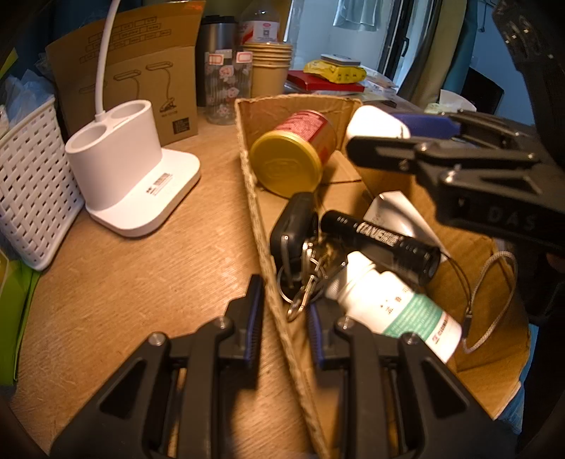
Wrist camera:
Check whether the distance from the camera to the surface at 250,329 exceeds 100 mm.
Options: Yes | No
No
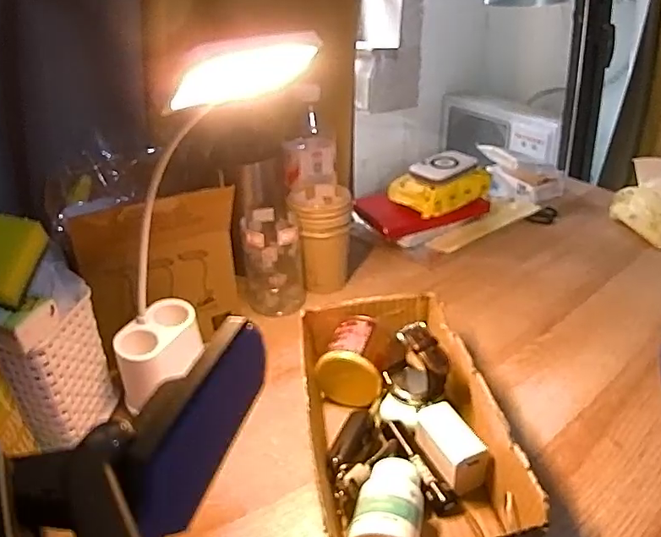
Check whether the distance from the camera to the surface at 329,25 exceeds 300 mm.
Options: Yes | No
Yes
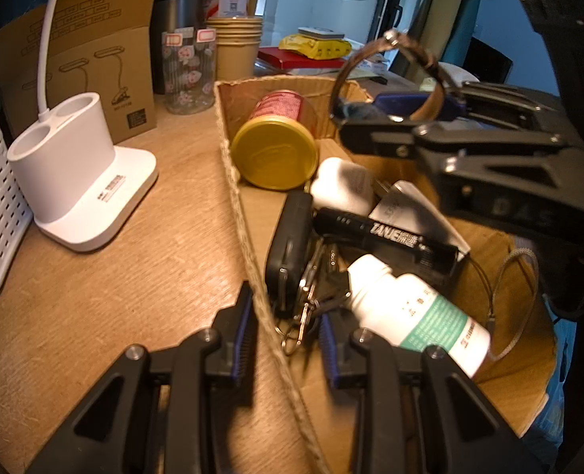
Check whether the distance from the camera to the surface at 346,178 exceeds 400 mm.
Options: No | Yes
No
